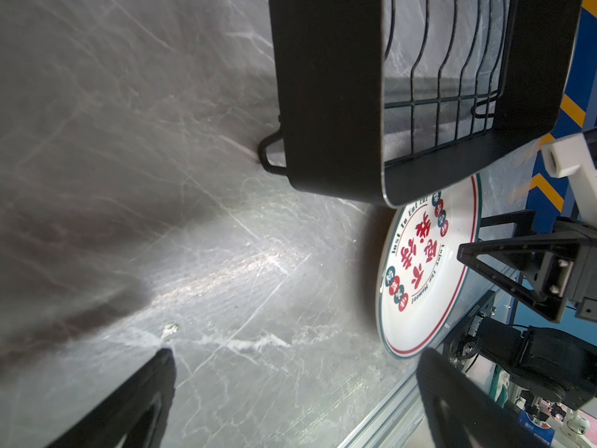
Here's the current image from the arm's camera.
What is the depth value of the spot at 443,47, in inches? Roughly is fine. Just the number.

8

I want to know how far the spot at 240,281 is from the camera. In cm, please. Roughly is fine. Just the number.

14

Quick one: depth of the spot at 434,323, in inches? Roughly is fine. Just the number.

12

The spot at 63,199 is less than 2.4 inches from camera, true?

No

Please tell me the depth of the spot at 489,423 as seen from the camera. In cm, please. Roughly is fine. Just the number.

6

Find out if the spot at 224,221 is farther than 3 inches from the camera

Yes

